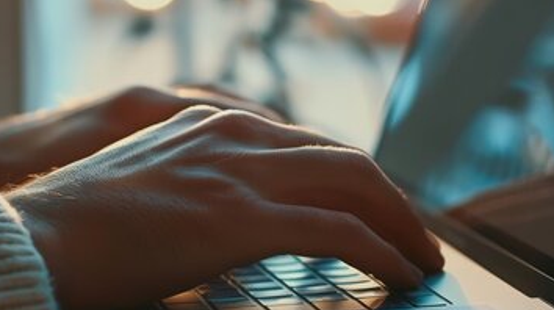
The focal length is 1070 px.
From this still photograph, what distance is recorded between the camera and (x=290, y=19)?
79.8 inches

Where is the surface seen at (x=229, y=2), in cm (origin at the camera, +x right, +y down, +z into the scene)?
(-9, -29, 205)

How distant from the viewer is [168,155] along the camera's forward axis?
1.82 feet

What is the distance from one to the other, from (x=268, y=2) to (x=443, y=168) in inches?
50.4

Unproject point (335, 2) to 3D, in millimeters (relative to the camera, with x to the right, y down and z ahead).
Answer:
(114, -296, 2068)

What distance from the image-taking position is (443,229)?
758mm

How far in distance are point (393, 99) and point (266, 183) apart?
1.47ft

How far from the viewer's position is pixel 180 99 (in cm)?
75

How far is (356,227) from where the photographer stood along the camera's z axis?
0.54m

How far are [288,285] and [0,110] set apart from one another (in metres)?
1.55

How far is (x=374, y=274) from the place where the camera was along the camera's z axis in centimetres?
55

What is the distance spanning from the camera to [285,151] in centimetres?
56

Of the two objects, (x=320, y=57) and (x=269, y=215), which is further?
(x=320, y=57)

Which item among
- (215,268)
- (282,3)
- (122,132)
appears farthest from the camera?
(282,3)

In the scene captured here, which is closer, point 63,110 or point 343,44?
point 63,110

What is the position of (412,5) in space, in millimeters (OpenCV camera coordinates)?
(264, -293, 2097)

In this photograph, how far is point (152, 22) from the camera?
2.09 meters

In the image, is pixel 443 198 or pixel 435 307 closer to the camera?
pixel 435 307

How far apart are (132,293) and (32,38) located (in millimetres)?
1616

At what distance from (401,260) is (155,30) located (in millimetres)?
1605

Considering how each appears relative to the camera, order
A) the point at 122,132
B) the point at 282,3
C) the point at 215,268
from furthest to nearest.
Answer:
the point at 282,3 > the point at 122,132 > the point at 215,268

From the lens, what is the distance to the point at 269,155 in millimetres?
563

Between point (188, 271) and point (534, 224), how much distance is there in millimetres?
207
